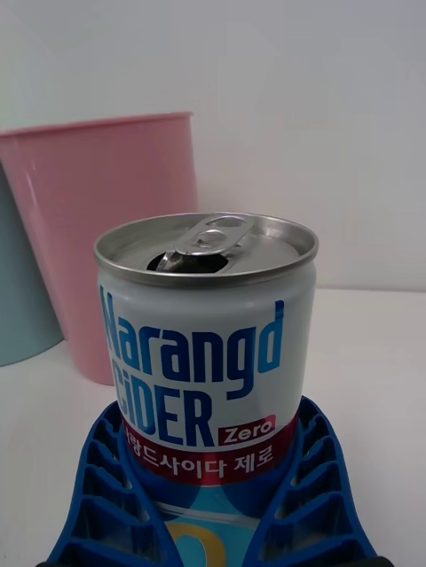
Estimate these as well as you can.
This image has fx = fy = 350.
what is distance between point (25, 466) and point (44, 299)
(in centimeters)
17.4cm
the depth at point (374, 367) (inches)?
12.2in
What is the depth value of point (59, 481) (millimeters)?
237mm
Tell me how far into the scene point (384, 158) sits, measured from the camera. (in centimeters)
36.6cm
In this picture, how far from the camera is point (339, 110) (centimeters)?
35.8cm
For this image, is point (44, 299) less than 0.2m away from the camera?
no
